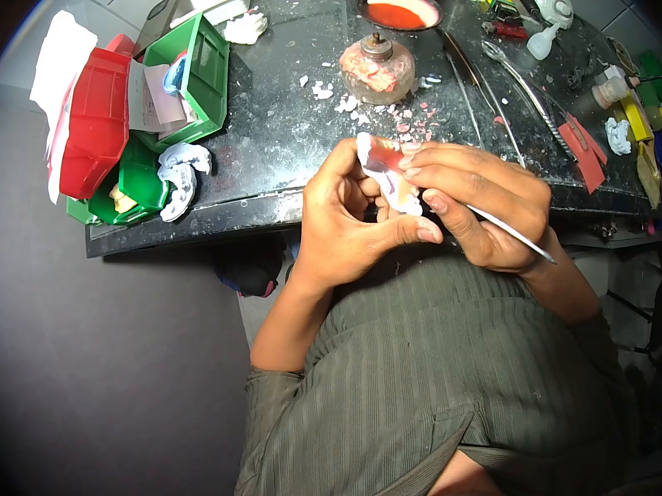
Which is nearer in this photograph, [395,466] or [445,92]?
[395,466]

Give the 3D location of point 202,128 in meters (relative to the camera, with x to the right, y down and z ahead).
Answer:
(-0.150, -0.141, 0.245)

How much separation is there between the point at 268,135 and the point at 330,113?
74 mm

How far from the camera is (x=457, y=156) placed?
14.2 cm

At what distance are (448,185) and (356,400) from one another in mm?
188

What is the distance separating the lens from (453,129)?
0.763 feet

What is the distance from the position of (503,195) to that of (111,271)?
86.7 centimetres

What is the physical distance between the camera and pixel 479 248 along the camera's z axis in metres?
0.16

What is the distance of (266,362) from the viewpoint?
322 millimetres

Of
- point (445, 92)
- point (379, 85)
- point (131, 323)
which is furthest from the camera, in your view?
point (131, 323)

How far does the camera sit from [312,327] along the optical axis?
11.92 inches

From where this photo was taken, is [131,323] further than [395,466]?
Yes

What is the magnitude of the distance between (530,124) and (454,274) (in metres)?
0.22

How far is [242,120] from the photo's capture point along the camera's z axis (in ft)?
0.88

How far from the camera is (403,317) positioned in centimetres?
24.0

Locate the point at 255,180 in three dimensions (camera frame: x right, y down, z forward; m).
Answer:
(-0.085, -0.077, 0.272)

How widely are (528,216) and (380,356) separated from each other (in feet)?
0.59

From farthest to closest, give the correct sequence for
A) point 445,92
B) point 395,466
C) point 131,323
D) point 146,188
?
point 131,323, point 146,188, point 445,92, point 395,466

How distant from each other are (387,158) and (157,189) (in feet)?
0.94

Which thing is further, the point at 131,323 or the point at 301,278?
the point at 131,323

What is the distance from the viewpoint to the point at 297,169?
0.26 meters

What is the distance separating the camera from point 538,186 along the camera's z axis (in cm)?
12.1

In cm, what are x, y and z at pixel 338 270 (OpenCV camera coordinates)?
(0.6, 1.8, 20.6)
